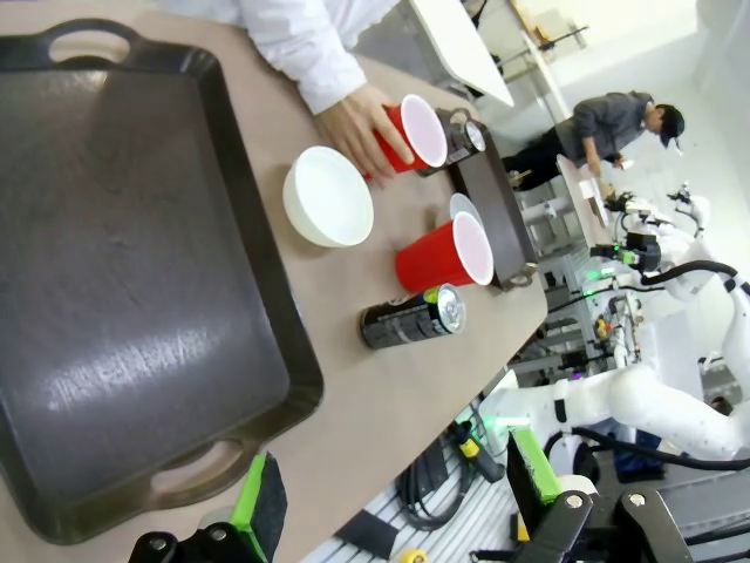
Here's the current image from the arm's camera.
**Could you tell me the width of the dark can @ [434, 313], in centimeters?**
4.7 cm.

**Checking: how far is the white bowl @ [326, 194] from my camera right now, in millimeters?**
438 mm.

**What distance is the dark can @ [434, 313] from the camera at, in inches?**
15.9 in.

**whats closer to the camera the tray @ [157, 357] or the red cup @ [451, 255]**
The tray.

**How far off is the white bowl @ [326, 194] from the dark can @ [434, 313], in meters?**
0.167 m.

